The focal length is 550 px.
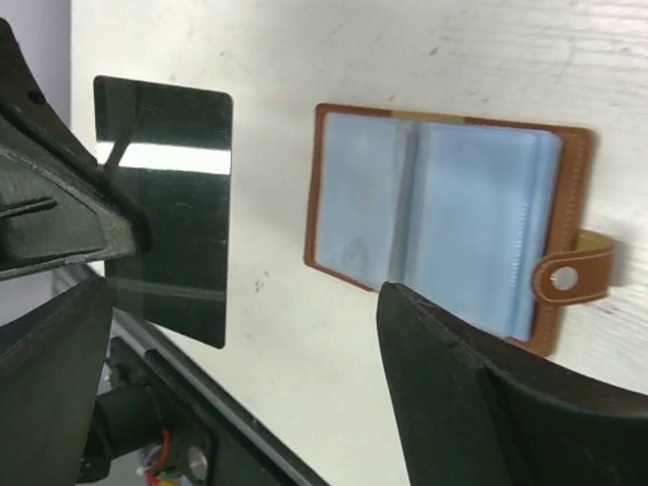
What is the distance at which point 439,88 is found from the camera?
28.4 centimetres

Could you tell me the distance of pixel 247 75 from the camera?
384mm

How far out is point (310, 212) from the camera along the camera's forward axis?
360 millimetres

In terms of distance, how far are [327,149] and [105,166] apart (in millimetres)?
178

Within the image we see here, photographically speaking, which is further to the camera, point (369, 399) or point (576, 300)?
point (369, 399)

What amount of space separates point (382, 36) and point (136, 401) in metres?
0.41

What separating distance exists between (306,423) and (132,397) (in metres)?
0.21

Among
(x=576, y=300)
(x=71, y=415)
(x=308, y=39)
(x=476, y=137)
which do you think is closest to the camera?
(x=71, y=415)

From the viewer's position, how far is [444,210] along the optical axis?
28.5cm

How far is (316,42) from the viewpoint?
335 millimetres

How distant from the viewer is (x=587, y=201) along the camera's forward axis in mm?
245

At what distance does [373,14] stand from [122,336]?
45.7cm

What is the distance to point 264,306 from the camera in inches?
16.23

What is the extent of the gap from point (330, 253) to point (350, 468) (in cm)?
14.6

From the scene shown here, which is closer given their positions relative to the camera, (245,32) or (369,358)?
(369,358)

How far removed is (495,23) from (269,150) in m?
0.17

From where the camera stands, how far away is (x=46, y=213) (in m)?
0.19

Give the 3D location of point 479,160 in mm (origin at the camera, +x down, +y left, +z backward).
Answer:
(-39, -72, -267)

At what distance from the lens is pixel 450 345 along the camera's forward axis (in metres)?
0.10

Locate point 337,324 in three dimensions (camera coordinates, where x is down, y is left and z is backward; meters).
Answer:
(0.052, -0.008, -0.360)

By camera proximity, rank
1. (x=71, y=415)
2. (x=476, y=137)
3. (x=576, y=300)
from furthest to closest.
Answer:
1. (x=476, y=137)
2. (x=576, y=300)
3. (x=71, y=415)

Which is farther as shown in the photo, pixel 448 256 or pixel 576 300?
pixel 448 256

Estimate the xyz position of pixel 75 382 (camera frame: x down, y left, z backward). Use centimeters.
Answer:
(3.0, 5.3, -11.3)
